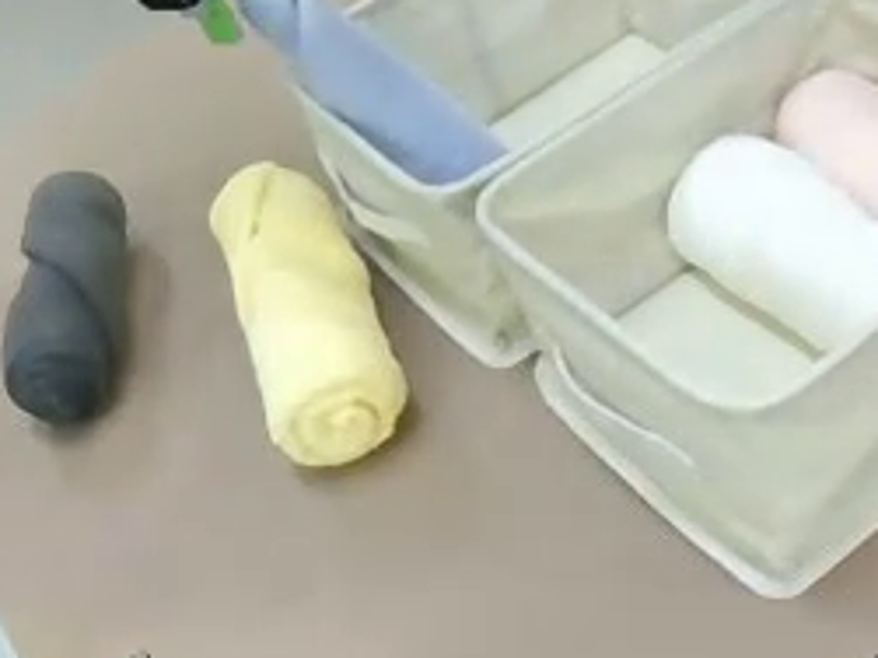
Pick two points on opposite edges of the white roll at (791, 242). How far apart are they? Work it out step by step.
True size: about 8.0 cm
Edges: (750, 302), (832, 184)
Size in pixels = sqrt((832 - 750)^2 + (302 - 184)^2) = 144 px
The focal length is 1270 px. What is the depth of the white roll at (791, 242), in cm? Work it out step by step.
Depth = focal length * true size / size in pixels = 1270 * 8.0 / 144 = 70.6 cm
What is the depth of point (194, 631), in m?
0.691
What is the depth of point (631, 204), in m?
0.714
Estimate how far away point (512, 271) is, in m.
0.625
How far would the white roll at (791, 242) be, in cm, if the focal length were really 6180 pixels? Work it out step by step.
Depth = focal length * true size / size in pixels = 6180 * 8.0 / 144 = 343.3 cm
